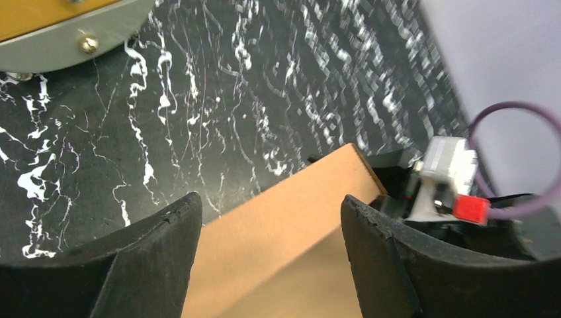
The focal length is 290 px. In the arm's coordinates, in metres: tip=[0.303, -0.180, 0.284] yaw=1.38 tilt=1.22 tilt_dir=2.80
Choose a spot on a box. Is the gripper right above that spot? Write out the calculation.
Box: at (295, 274)
Where the gripper would land: (229, 215)
Error right in the image ≈ 0.146 m
Error up in the image ≈ -0.056 m
Image right, in the arm's axes = (cos(yaw), sin(yaw)) = (cos(1.38), sin(1.38)) = (0.190, 0.982)
Image up, in the arm's axes = (-sin(yaw), cos(yaw)) = (-0.982, 0.190)
Move = error right · image right + error up · image up = 0.146 · (0.190, 0.982) + (-0.056) · (-0.982, 0.190) = (0.083, 0.133) m
Goal = tip + move = (0.303, -0.180) + (0.083, 0.133) = (0.386, -0.047) m
Length of the move = √(0.083² + 0.133²) = 0.157 m
Lined up (within 0.02 m)? 0.157 ≥ 0.02, so no
